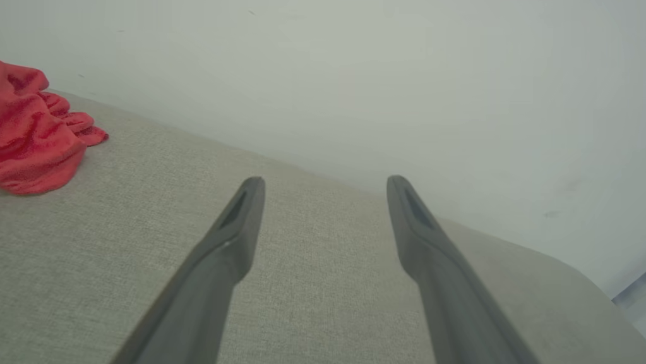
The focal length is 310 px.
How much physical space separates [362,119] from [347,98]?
55mm

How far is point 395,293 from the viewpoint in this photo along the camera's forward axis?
321 millimetres

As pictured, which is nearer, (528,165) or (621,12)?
(621,12)

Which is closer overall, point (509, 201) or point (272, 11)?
point (272, 11)

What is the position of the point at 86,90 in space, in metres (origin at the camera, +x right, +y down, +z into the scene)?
(-0.444, -0.171, 0.578)

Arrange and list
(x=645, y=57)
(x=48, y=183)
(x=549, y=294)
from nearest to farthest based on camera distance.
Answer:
(x=48, y=183) < (x=549, y=294) < (x=645, y=57)

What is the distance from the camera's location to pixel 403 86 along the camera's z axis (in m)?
0.587

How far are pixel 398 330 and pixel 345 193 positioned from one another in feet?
0.691

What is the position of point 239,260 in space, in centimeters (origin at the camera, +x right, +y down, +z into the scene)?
(-2.2, 2.0, 8.3)

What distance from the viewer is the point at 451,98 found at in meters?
0.601

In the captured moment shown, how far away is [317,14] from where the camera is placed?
1.695 ft

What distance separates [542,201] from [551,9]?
45.2 centimetres

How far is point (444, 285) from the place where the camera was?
0.067 metres

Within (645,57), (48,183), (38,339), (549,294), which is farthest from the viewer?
(645,57)

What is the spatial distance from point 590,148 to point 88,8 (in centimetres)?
105.6

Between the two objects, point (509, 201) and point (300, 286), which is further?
point (509, 201)

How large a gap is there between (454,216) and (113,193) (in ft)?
2.312

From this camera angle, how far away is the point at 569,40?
1.792 feet

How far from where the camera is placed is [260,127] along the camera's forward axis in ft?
2.040

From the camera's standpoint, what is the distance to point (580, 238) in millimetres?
824

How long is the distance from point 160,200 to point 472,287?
0.993ft

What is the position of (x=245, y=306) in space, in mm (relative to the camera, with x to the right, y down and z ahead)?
(-60, 96, 248)

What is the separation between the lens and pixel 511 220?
778 millimetres
